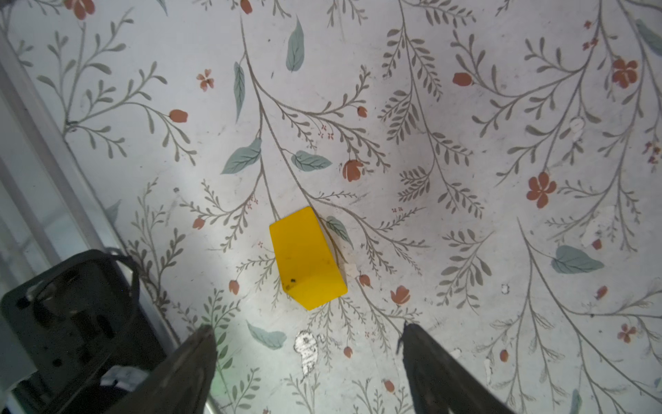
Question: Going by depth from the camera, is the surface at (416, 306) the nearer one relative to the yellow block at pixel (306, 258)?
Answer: no

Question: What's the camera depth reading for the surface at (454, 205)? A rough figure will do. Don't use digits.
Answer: one hundred forty-four millimetres

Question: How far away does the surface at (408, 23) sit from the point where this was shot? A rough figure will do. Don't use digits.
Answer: one hundred thirty-three millimetres

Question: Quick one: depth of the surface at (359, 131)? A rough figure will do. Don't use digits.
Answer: one hundred forty millimetres

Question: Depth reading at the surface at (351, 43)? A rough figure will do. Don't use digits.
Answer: one hundred thirty-five millimetres

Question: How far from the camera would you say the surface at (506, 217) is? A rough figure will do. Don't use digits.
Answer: one hundred forty-four millimetres

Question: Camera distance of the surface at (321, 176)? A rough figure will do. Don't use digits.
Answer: one hundred forty-three millimetres

